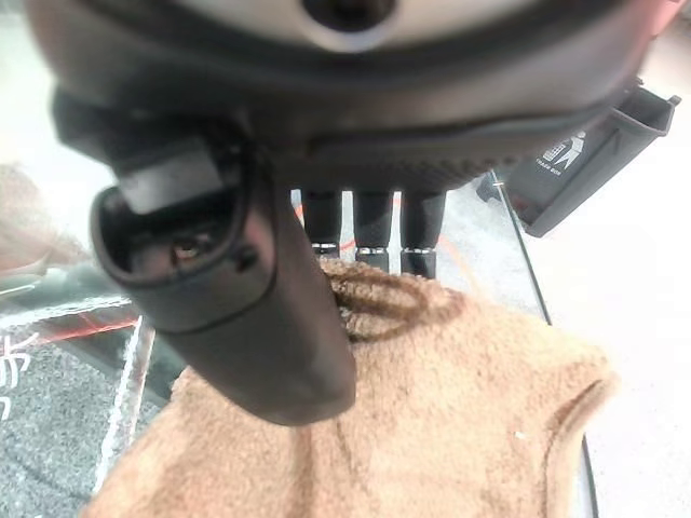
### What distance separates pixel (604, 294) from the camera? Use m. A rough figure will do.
~0.74 m

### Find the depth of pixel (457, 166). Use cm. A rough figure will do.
~7 cm

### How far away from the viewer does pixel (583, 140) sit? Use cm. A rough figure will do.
~57 cm

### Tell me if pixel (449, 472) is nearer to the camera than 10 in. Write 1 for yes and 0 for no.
1

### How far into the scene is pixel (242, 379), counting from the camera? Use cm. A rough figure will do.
~7 cm

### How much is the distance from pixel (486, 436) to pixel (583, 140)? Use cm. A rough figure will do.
~65 cm

